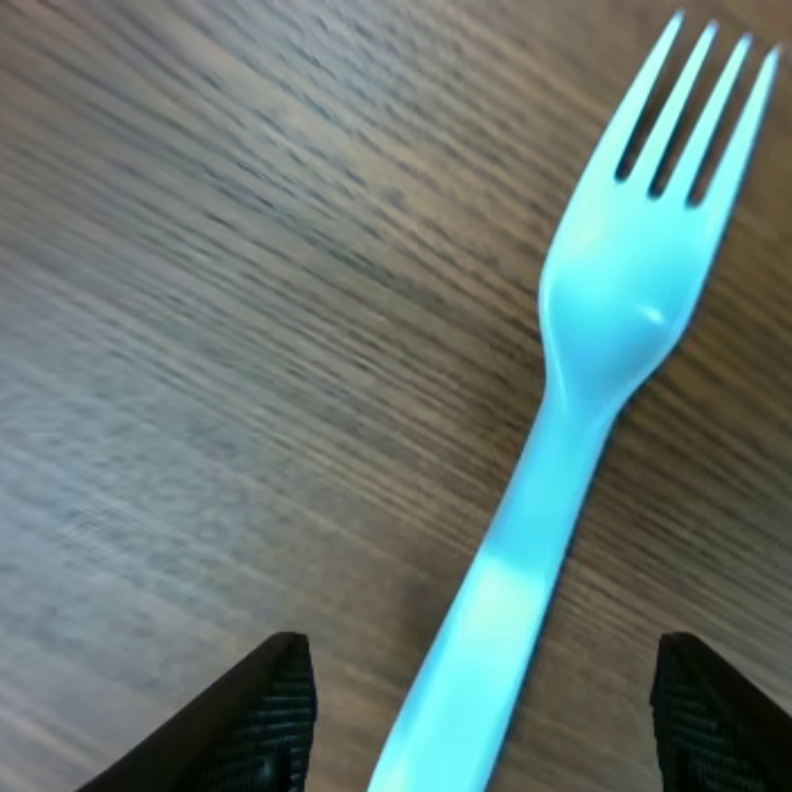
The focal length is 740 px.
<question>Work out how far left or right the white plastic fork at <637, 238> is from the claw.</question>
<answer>right by 2.5 centimeters</answer>
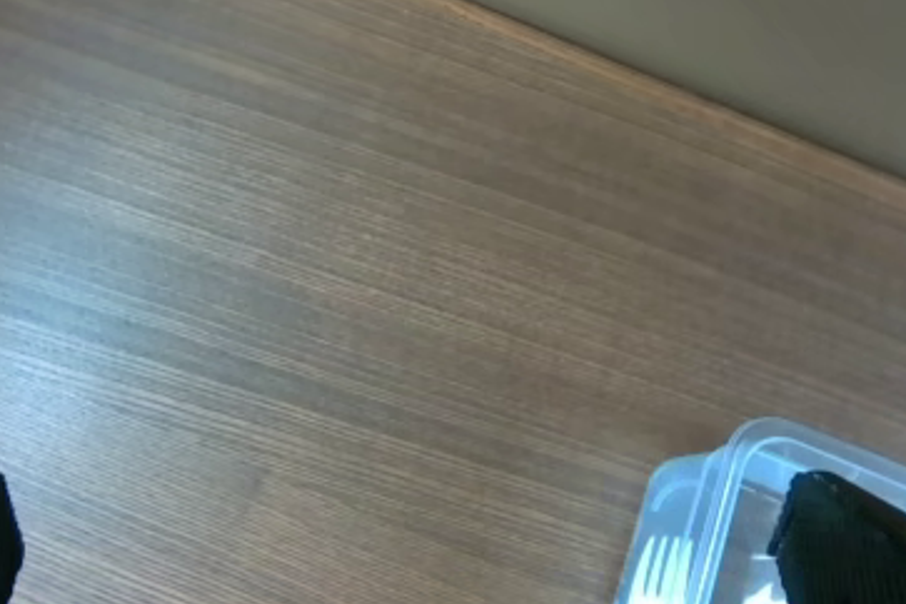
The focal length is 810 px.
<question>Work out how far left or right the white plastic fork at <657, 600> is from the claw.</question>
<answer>right by 12.1 centimeters</answer>
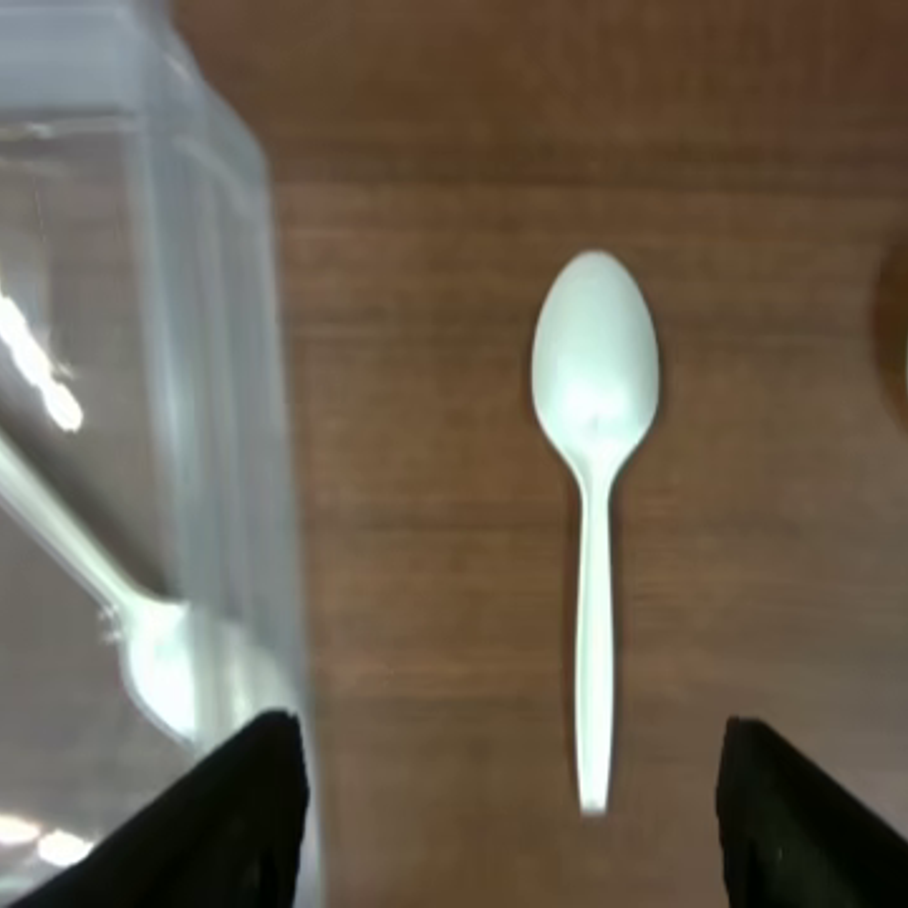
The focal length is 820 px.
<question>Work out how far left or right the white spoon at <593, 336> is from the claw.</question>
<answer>right by 2.3 centimeters</answer>
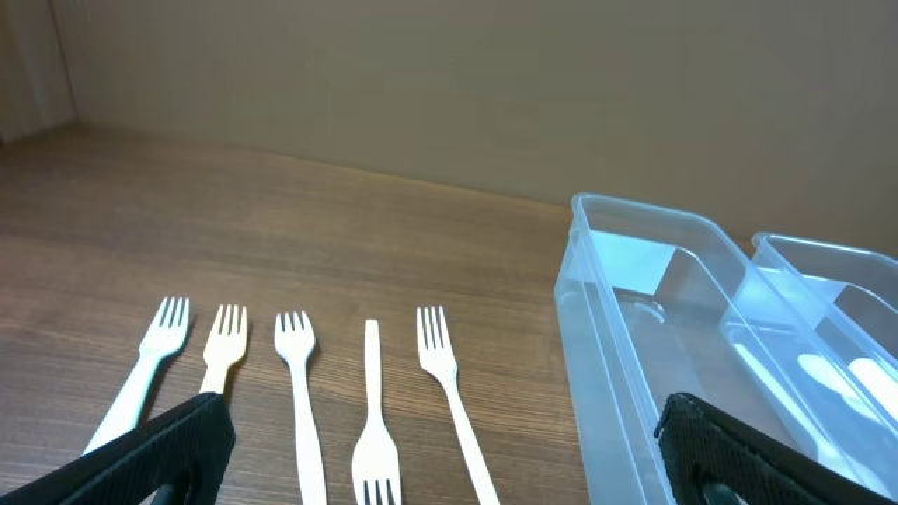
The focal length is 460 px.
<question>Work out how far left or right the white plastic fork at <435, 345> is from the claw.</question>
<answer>left by 1.1 centimeters</answer>
